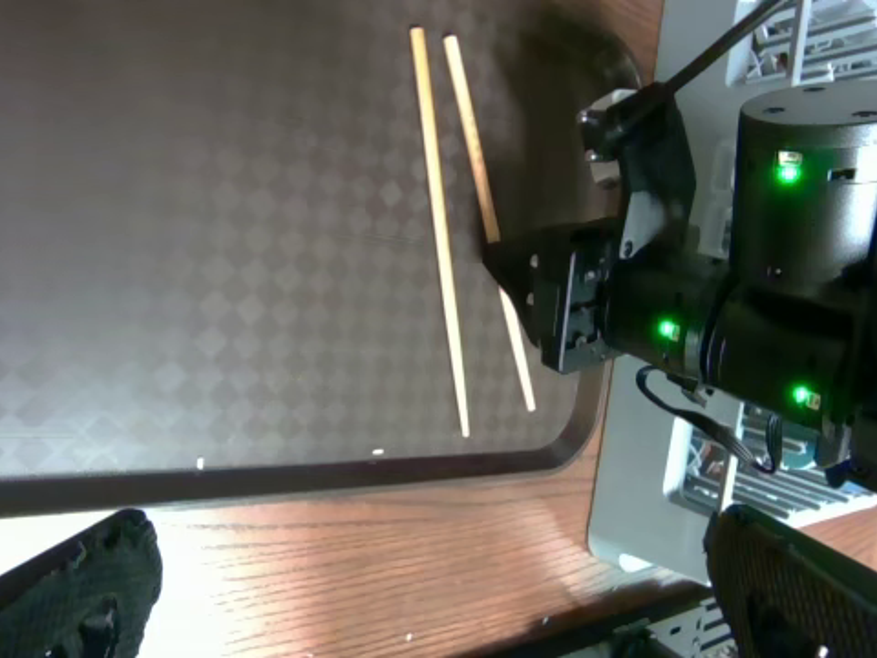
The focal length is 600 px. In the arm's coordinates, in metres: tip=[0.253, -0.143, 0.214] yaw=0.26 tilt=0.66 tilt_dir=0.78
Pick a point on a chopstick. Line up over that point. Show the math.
Chopstick: at (450, 39)
Going straight down, the gripper lands at: (159, 343)
Gap right in the picture ≈ 0.162 m
Gap up in the picture ≈ 0.164 m
Picture right, in the arm's axes = (cos(yaw), sin(yaw)) = (cos(0.26), sin(0.26)) = (0.966, 0.257)
Picture up, in the arm's axes = (-sin(yaw), cos(yaw)) = (-0.257, 0.966)
Move = gap right · picture right + gap up · picture up = 0.162 · (0.966, 0.257) + 0.164 · (-0.257, 0.966) = (0.114, 0.200) m
Goal = tip + move = (0.253, -0.143) + (0.114, 0.200) = (0.367, 0.057) m
Length of the move = √(0.114² + 0.200²) = 0.230 m
Lined up already (within 0.02 m)? 0.230 ≥ 0.02, so no
